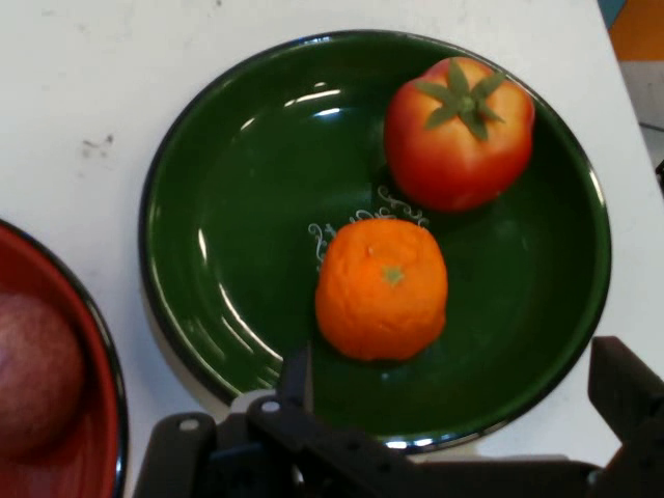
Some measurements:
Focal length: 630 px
the tomato - width: 0.07 meters.
range to the green plate: 0.33 meters.
width across the orange: 0.06 meters.
estimated depth of the tomato: 0.29 meters.
